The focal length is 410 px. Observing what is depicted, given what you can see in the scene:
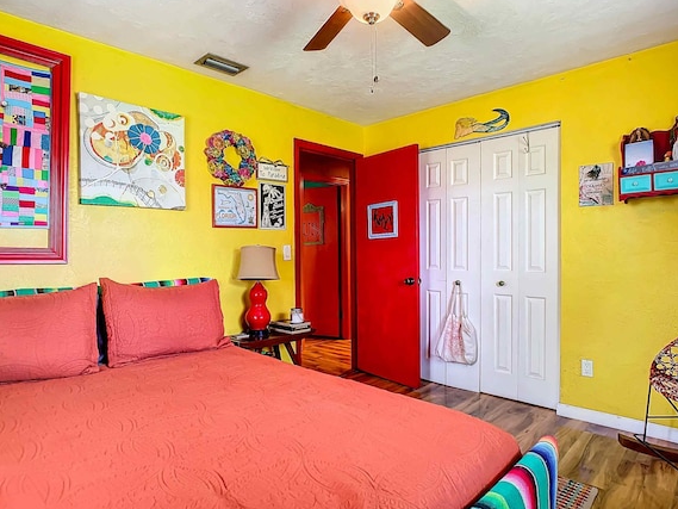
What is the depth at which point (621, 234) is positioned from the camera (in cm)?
260

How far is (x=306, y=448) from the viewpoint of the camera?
108 centimetres

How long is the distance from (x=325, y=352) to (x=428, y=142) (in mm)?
2658

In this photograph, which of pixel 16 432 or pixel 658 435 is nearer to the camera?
pixel 16 432

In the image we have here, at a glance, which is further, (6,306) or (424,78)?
(424,78)

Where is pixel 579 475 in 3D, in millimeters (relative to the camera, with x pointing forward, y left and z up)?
(2056, -1236, -1133)

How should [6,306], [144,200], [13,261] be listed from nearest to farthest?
[6,306], [13,261], [144,200]

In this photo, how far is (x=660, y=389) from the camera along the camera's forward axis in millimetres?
1938

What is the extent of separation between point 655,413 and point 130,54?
12.9 ft

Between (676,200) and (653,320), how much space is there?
731 millimetres

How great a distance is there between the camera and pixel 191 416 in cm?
132

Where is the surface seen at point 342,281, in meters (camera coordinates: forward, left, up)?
(5.53, -0.05, -0.38)

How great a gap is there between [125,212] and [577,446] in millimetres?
3051

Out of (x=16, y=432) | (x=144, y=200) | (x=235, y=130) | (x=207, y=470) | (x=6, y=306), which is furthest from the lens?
(x=235, y=130)

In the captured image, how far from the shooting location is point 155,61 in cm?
264

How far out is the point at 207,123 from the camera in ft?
9.48

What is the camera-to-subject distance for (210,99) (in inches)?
114

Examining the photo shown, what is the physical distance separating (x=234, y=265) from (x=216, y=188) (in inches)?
22.2

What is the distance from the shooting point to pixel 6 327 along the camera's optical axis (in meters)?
1.69

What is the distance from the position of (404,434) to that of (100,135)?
7.66 feet

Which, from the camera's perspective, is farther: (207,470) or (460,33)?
(460,33)

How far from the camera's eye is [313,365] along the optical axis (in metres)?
4.20

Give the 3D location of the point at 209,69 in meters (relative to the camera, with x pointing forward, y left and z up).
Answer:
(2.78, 0.88, 1.25)
